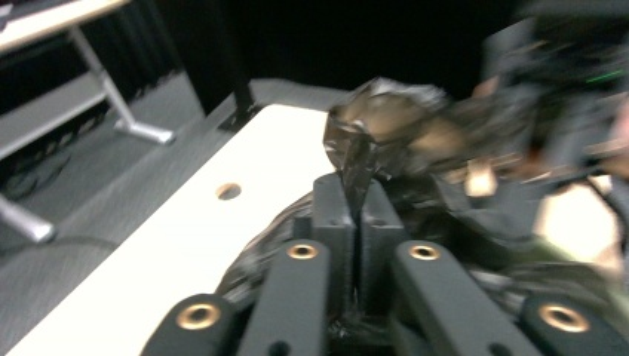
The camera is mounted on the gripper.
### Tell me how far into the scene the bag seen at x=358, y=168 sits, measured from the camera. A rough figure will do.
9 cm

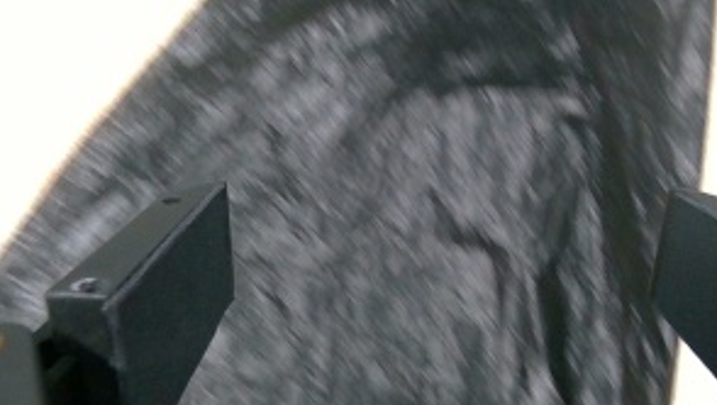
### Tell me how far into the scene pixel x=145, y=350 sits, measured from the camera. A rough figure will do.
7 cm

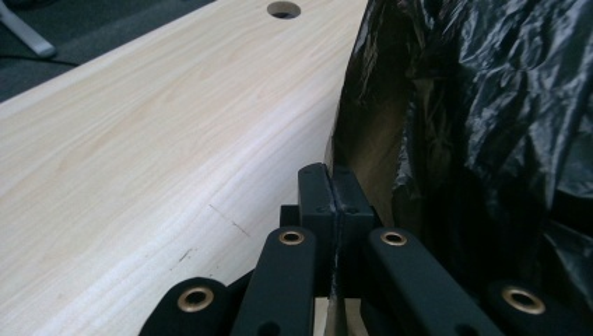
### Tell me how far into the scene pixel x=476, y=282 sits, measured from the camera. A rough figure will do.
9 cm

